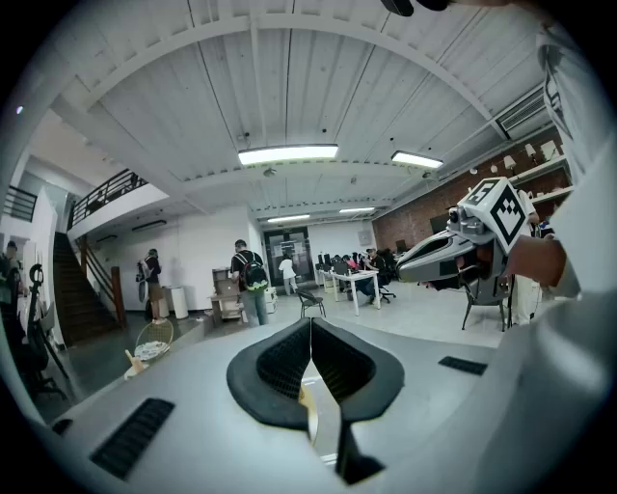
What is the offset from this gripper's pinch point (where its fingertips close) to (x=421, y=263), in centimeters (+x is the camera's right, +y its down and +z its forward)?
(13.7, -3.1, 4.9)

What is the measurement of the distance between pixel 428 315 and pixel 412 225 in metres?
3.456

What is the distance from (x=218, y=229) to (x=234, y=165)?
1.774 m

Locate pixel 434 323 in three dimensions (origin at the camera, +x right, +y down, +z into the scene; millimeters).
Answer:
(1801, 1116, 1558)

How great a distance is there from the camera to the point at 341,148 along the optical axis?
2.095 m

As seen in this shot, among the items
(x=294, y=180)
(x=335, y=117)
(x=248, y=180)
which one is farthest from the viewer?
(x=294, y=180)

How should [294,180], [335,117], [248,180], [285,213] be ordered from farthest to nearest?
[285,213], [294,180], [248,180], [335,117]

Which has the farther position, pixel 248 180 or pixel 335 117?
pixel 248 180

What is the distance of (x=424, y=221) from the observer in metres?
3.805

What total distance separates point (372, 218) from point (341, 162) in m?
3.637

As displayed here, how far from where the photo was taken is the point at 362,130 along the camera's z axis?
1.722 m

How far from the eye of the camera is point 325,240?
5241 mm

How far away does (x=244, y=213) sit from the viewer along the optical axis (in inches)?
133.60

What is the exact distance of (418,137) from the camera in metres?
1.764

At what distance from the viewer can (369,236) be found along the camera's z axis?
5587mm

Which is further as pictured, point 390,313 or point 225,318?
point 225,318

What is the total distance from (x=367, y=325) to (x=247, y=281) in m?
2.020

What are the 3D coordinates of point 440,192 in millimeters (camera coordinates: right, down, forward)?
(3718, -1521, 3160)

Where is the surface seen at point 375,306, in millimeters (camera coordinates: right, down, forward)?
(1400, 1267, 2776)

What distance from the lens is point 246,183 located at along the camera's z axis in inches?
104.23

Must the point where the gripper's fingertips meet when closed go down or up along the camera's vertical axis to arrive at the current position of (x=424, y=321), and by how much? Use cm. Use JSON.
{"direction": "down", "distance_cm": 108.2}

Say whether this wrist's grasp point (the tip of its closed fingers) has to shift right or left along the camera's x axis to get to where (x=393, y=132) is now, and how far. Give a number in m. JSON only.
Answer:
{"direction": "right", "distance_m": 1.309}

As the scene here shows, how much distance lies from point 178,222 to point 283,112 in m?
3.675

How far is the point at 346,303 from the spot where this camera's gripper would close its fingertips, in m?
3.615

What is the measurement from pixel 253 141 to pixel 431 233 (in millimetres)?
4935

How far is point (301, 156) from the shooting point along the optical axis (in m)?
1.647

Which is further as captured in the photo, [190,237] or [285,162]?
[190,237]
